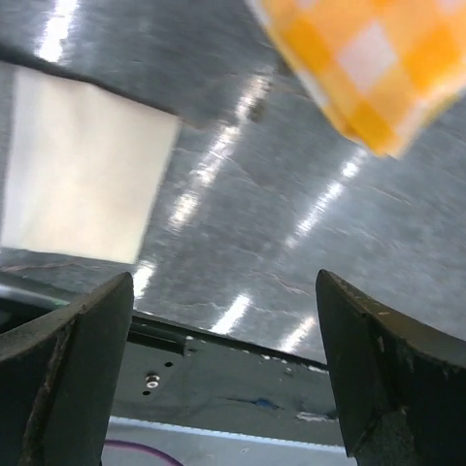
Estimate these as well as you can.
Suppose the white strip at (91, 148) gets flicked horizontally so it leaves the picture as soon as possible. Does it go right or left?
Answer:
left
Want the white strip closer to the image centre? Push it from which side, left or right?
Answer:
left
